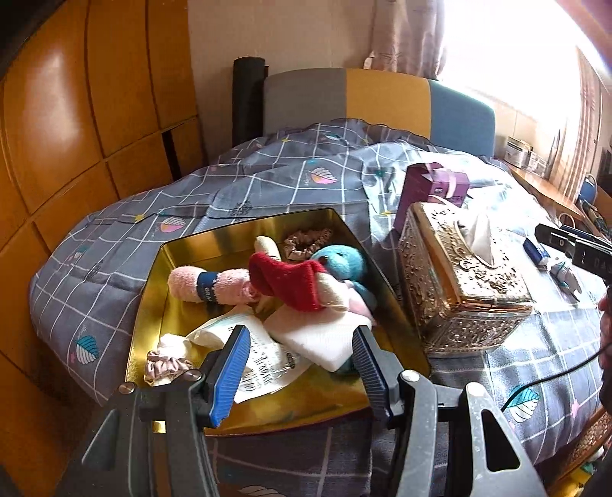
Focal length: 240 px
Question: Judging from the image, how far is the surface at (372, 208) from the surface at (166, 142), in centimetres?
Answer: Roughly 109.1 centimetres

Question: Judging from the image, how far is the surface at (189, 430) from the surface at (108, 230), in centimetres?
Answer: Roughly 66.9 centimetres

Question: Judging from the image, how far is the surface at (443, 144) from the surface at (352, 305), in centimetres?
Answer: Roughly 99.9 centimetres

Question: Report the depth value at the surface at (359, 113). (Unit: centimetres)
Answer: Roughly 82.5 centimetres

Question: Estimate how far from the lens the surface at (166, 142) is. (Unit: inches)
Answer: Roughly 36.4 inches

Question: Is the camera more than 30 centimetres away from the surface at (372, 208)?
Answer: Yes

